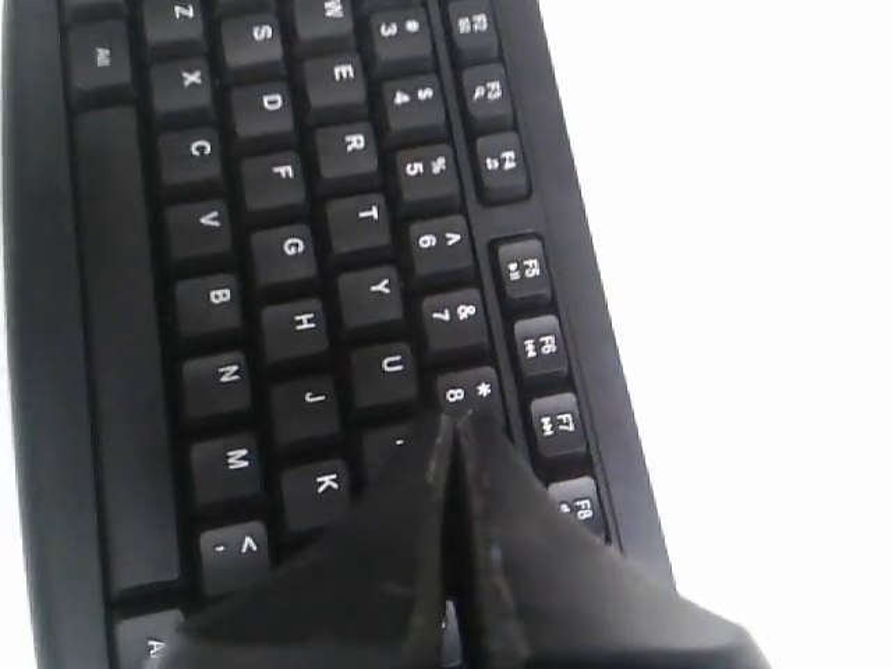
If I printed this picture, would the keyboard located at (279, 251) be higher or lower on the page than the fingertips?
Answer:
higher
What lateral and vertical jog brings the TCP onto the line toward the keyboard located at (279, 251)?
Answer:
left: 4.0 centimetres, up: 2.9 centimetres
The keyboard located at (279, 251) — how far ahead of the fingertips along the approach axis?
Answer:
5.8 centimetres
